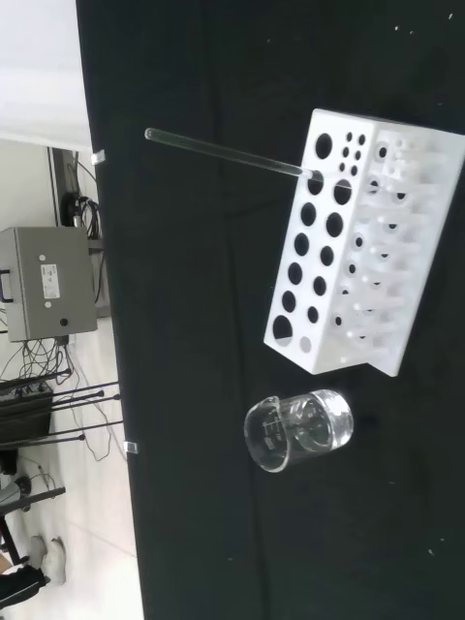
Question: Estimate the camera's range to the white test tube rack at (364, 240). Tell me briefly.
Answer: About 513mm from the camera.

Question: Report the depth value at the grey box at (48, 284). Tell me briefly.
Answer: The grey box at (48, 284) sits about 2356mm away.

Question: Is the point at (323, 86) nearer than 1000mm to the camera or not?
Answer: yes

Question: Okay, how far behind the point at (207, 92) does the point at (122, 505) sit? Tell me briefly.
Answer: 1880mm more distance.

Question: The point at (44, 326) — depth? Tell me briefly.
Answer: Roughly 2336mm.

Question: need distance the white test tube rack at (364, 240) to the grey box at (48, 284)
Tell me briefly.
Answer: It comes to 2029mm.

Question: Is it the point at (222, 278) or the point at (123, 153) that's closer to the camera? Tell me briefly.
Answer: The point at (222, 278) is closest.

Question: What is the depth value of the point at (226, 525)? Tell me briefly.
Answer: Approximately 824mm.

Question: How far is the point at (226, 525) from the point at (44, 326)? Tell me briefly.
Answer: My estimate is 1695mm.

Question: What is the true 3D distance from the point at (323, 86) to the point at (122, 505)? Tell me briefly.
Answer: Just about 2389mm.

